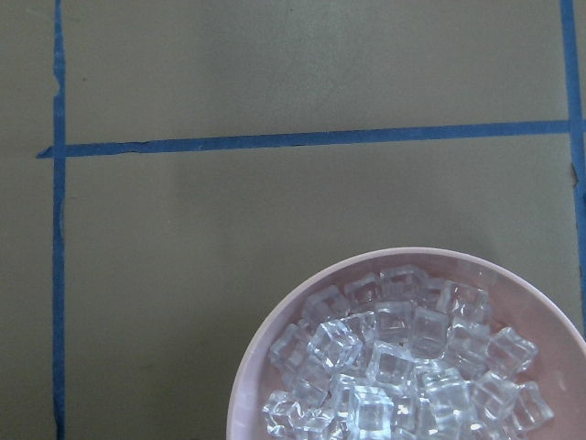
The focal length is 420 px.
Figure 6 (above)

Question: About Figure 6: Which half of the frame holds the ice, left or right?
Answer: Right

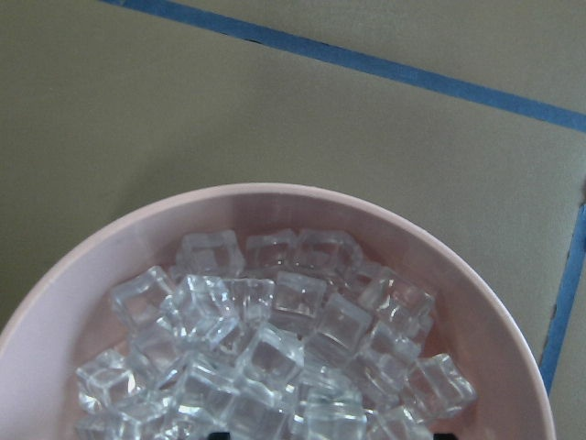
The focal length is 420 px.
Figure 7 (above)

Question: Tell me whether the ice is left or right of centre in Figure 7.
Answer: Left

